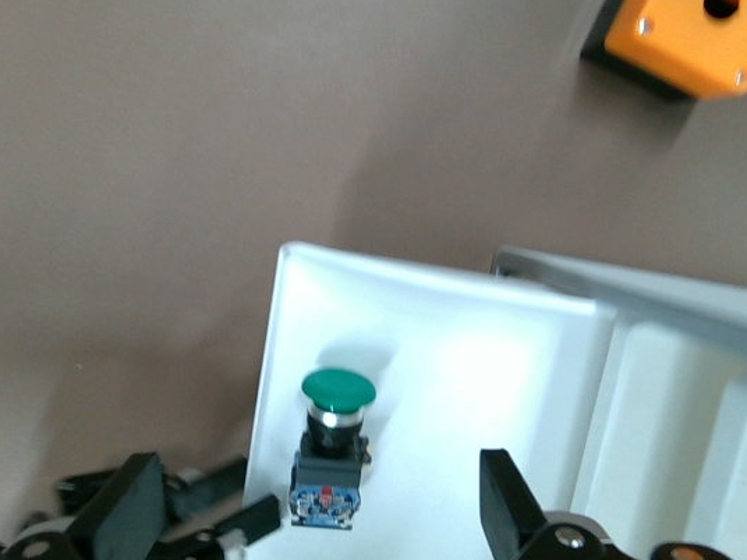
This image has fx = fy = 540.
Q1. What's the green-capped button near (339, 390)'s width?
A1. I'd estimate 3.7 centimeters.

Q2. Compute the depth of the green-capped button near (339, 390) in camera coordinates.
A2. Depth: 27.0 centimeters.

